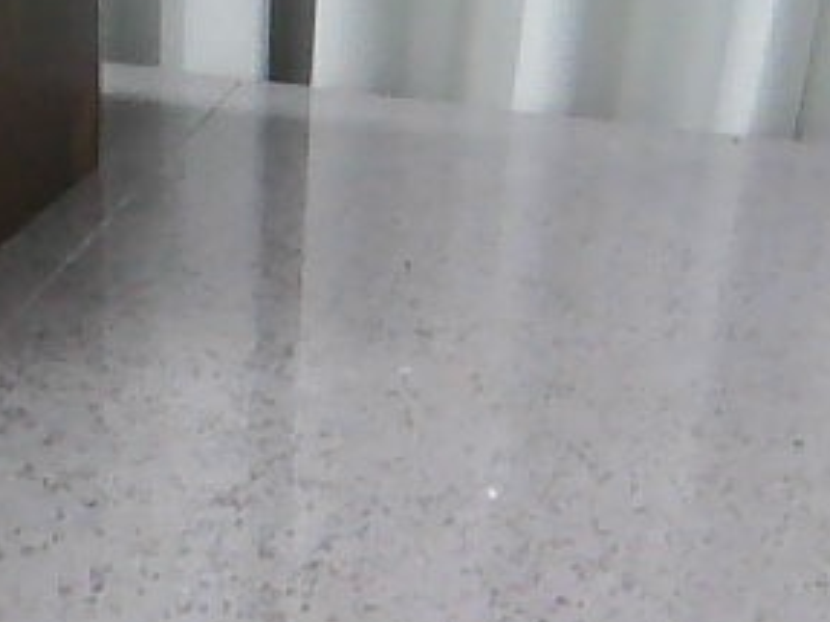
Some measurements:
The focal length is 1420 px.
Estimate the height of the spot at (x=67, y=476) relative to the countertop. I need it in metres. 0.000 meters.
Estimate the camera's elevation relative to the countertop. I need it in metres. 0.166 meters.
